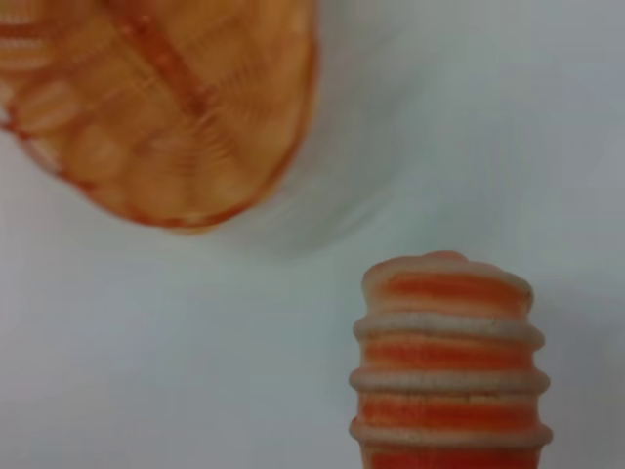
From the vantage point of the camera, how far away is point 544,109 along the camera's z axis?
0.877ft

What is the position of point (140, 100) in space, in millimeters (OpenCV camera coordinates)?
(-79, -60, 264)

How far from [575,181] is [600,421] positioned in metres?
0.10

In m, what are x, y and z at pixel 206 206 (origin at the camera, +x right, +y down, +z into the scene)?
(-0.046, -0.012, 0.241)

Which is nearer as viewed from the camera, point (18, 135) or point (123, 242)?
point (18, 135)

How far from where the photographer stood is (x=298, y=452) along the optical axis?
262 mm

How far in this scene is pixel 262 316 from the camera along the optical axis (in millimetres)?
268

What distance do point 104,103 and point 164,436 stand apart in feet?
0.49

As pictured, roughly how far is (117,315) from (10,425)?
69mm

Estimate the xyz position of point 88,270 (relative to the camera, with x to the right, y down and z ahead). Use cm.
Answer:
(-10.6, 1.6, 27.3)

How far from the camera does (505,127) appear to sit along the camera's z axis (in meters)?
0.27

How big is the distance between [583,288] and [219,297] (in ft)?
0.53

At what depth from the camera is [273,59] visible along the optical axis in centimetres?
25.5

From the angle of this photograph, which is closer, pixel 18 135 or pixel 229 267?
pixel 18 135

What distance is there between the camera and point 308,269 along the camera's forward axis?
268 millimetres

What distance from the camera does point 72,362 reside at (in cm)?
27.0

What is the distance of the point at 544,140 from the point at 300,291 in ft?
0.42

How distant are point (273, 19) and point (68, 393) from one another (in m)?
0.19

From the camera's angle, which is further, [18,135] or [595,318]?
[595,318]

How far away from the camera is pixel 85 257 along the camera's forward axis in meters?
0.27

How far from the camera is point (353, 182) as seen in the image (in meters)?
0.27
